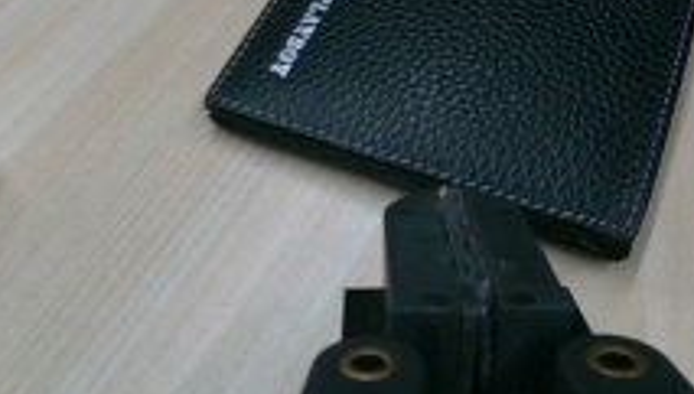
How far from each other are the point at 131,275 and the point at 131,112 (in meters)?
0.044

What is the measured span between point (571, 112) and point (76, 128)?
116 mm

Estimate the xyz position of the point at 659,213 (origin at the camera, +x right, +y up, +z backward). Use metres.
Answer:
(0.072, -0.004, -0.159)

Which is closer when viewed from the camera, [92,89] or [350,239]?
[350,239]

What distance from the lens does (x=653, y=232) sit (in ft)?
0.512

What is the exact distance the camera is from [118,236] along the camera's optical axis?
6.15 inches

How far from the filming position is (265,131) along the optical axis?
0.541 feet

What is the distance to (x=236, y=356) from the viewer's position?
141mm

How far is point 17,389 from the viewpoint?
0.138 m

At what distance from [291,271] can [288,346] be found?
0.017m

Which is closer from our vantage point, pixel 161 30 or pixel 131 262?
pixel 131 262

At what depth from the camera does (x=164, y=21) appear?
7.56 inches

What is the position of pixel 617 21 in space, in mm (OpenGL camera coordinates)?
(69, 45, -176)

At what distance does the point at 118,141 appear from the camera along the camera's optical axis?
17.0 centimetres

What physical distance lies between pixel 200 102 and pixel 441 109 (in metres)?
0.060

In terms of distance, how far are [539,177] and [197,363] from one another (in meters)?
0.081

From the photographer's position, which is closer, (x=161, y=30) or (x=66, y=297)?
(x=66, y=297)

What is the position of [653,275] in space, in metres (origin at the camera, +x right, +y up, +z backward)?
(0.067, -0.017, -0.150)

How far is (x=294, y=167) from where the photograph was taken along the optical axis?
166 millimetres

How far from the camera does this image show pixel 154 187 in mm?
163

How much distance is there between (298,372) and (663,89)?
0.108 m
